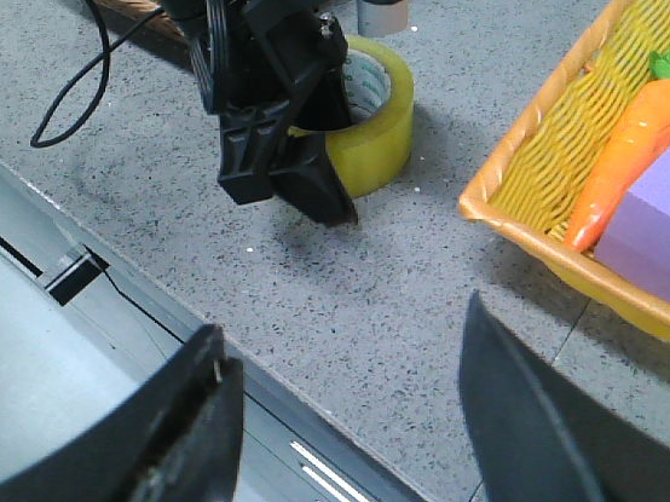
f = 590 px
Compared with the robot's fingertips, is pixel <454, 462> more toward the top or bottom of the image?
bottom
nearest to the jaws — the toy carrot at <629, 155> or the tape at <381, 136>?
tape
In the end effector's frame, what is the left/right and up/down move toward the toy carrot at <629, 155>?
right by 163 mm / down by 25 mm
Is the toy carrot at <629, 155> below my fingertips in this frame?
no
